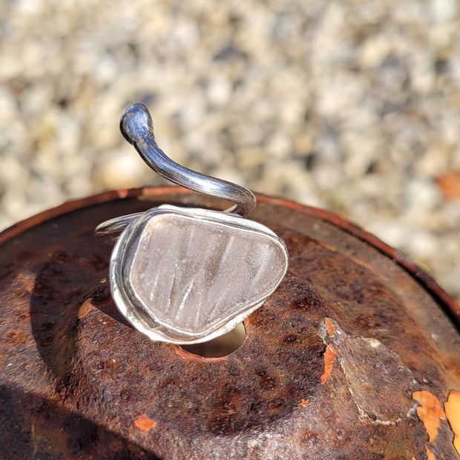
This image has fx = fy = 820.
**Determine the physical width of the silver bezel. [cm]**
2.1 cm

**To pick up the ring at (188, 252), how wide is it across, in cm?**
1.9 cm

**What's the span of the ring at (188, 252) along its longest direction, in cm?**
2.9 cm

